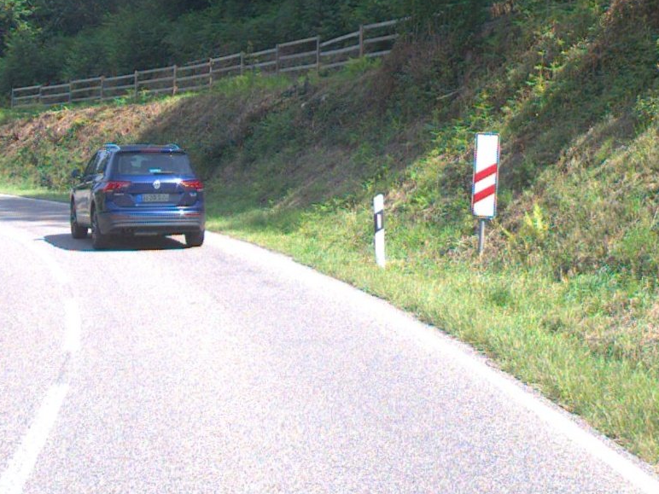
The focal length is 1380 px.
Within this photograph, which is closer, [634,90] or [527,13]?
[634,90]

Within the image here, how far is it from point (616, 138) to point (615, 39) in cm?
373

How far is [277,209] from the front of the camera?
28.5 m

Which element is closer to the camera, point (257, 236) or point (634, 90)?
point (634, 90)

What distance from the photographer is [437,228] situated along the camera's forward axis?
20.0m

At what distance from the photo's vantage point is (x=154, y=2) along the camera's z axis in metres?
58.0

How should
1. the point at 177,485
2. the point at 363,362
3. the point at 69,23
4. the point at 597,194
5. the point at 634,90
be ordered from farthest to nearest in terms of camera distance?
1. the point at 69,23
2. the point at 634,90
3. the point at 597,194
4. the point at 363,362
5. the point at 177,485

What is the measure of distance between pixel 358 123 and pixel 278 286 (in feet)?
43.0

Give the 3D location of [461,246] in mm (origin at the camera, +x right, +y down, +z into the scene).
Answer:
(1716, -15, 17888)

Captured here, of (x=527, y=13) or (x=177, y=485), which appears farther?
(x=527, y=13)

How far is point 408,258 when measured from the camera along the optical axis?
1831cm

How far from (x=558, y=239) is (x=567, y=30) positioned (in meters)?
9.05

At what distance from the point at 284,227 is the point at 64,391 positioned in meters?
16.7

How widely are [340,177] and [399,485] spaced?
2098cm

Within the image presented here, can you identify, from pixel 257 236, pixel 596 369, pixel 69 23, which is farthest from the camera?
pixel 69 23

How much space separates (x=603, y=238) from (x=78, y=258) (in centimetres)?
1031

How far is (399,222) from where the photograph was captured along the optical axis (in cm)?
2125

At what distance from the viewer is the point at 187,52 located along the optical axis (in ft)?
178

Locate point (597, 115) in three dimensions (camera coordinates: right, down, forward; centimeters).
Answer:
(350, -164, 1793)

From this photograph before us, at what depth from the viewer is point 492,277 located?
14625mm

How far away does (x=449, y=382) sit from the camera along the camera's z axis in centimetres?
973

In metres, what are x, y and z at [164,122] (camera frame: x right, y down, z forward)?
(-5.18, -3.73, 43.15)

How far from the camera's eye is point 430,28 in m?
28.0
